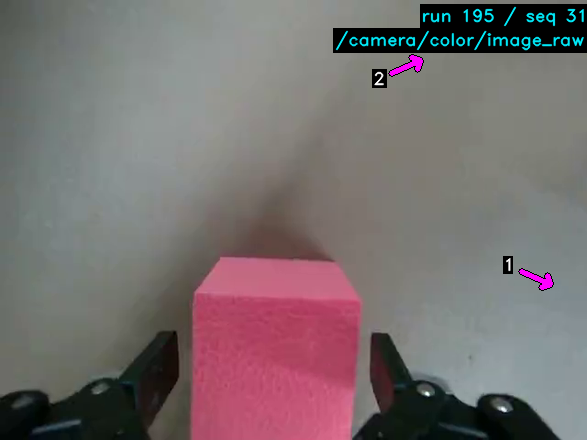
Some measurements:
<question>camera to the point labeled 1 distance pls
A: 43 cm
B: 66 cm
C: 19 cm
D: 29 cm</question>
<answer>C</answer>
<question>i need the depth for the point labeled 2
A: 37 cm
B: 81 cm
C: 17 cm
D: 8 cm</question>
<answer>C</answer>
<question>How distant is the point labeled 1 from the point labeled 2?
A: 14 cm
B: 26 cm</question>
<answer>A</answer>
